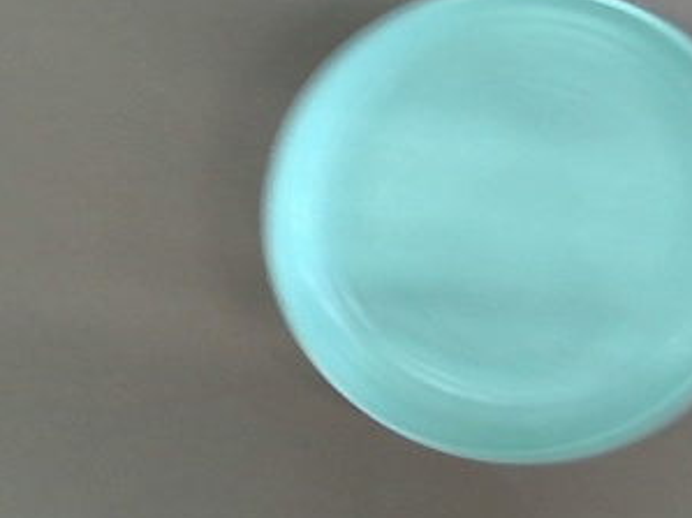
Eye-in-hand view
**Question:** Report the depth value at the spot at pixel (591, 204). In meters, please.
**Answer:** Looks like 0.357 meters.

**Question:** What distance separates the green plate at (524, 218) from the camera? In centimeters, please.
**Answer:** Depth: 36.3 centimeters.

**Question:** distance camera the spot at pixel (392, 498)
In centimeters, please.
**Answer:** Close to 42.7 centimeters.

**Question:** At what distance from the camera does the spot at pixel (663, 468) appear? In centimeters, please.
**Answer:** About 39.9 centimeters.

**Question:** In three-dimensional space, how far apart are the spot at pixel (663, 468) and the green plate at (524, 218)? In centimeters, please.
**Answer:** 14.1 centimeters

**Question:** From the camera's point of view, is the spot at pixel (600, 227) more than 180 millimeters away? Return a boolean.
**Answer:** true

